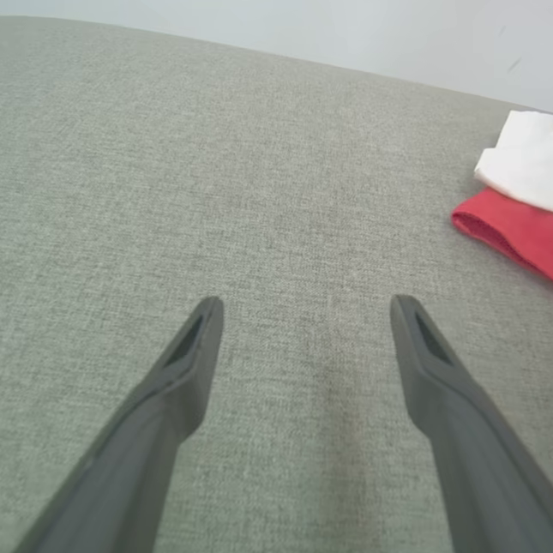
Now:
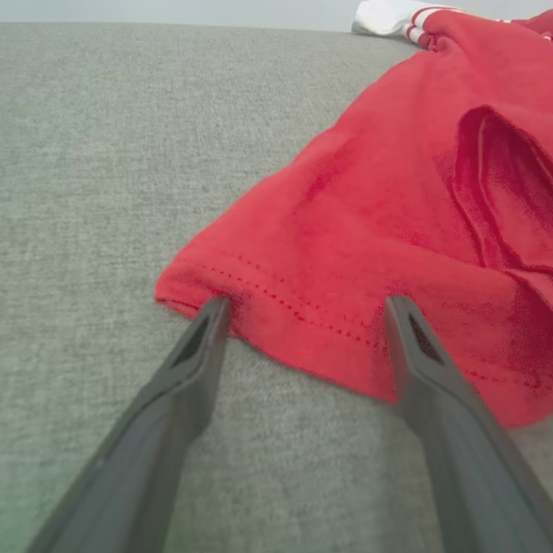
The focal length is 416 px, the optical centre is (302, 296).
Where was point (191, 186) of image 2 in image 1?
[450, 178]
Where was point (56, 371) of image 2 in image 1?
[405, 243]
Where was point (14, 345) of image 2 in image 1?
[383, 228]
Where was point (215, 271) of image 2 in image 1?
[483, 216]
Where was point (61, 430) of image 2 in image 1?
[413, 266]
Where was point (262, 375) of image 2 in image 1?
[502, 270]
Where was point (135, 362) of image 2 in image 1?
[441, 248]
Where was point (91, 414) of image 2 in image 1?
[425, 263]
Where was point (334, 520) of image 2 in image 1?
[542, 334]
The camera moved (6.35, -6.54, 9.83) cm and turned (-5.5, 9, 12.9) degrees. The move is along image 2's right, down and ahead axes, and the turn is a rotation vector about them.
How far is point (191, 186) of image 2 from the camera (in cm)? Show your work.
Match in image 1: (450, 178)
Lens distortion: small
With the camera's turn undone = (450, 178) rotated by (5.5, -9, -12.9) degrees = (350, 116)
Parallax in x = 350 - 191 = 159 px
Pixels from centre = 350 - 302 = 48 px
Depth = (focal length × move right - pixels from centre × move ahead) / parallax = (416 × 6.35 - 48 × 9.83) / 159 = (2641.6 - 471.84) / 159 = 2169.76 / 159 = 13.6 cm
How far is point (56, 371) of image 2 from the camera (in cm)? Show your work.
Match in image 1: (405, 243)
Lens distortion: small
With the camera's turn undone = (405, 243) rotated by (5.5, -9, -12.9) degrees = (321, 189)
Parallax in x = 321 - 56 = 265 px
Pixels from centre = 321 - 302 = 19 px
Depth = (focal length × move right - pixels from centre × move ahead) / parallax = (416 × 6.35 - 19 × 9.83) / 265 = (2641.6 - 186.77) / 265 = 2454.83 / 265 = 9.3 cm
